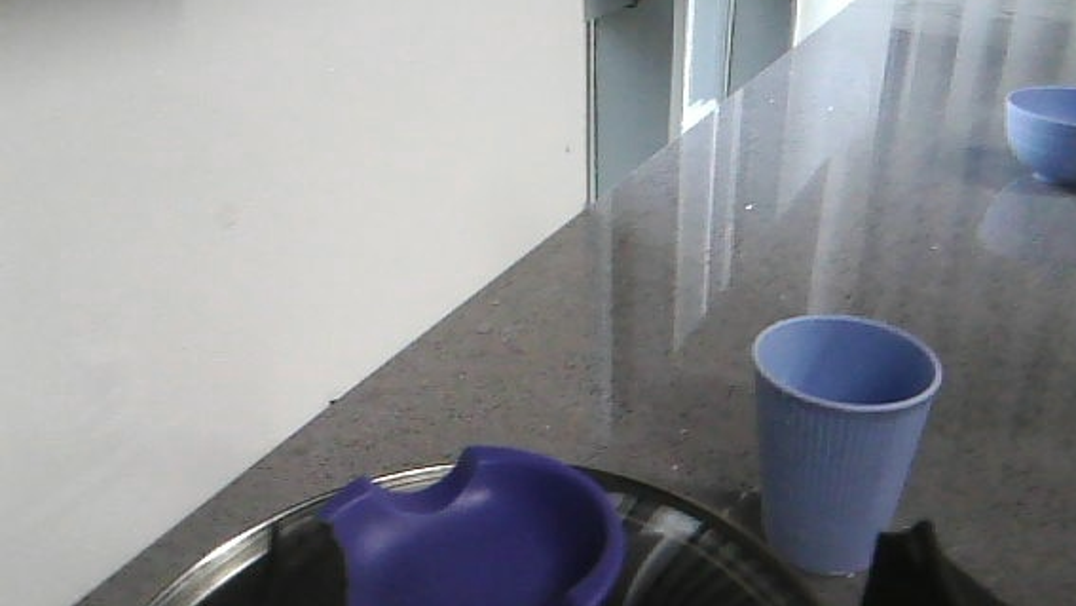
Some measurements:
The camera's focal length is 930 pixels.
Along its longest axis, the pale blue cup at column 845, row 384 measures 12.0 centimeters.
The pale blue cup at column 845, row 384 is roughly 6.7 centimeters across.
